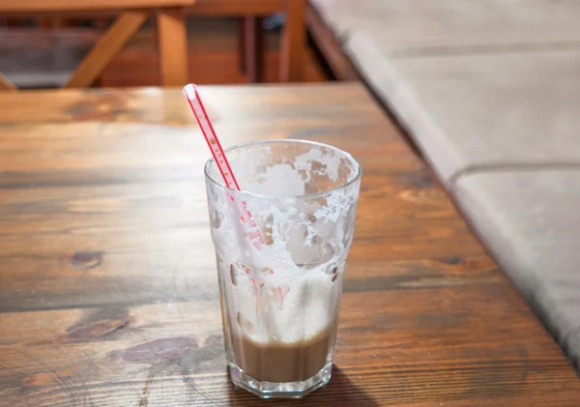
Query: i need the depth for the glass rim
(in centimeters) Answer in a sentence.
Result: The glass rim lies at roughly 57.5 centimeters from the camera.
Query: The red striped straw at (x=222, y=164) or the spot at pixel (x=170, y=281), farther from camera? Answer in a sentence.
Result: Of the red striped straw at (x=222, y=164) and the spot at pixel (x=170, y=281), the one sitting further away is the spot at pixel (x=170, y=281).
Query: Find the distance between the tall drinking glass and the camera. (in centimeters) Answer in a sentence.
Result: The z-distance from the camera to the tall drinking glass is 52.1 centimeters.
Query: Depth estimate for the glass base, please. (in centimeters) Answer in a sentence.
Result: In this image, the depth of the glass base is roughly 55.4 centimeters.
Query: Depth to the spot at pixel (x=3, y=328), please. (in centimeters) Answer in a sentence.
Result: The scene depth at the spot at pixel (x=3, y=328) is 60.5 centimeters.
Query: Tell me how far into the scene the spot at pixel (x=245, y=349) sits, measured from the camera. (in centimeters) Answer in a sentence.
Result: The camera's distance to the spot at pixel (x=245, y=349) comes out to 55.4 centimeters.
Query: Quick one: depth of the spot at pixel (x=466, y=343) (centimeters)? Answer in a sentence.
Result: The scene depth at the spot at pixel (x=466, y=343) is 60.7 centimeters.
